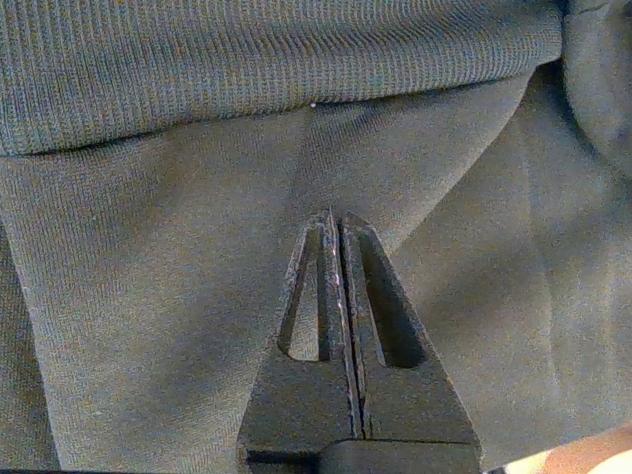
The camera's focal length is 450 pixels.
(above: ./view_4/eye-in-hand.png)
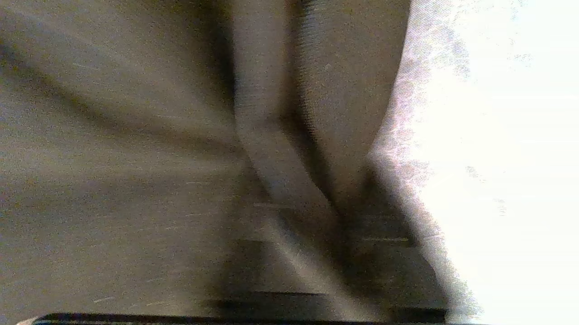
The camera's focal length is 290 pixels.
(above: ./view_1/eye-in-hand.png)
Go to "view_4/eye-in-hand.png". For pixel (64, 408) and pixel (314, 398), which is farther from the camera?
pixel (64, 408)
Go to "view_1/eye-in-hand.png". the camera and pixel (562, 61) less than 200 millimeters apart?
yes
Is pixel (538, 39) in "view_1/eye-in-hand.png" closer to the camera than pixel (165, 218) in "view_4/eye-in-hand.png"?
yes
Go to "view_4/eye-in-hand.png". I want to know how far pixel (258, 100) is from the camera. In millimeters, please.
116
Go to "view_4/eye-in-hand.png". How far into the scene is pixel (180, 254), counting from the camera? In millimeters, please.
128
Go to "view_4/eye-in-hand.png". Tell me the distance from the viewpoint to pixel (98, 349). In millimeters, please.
122
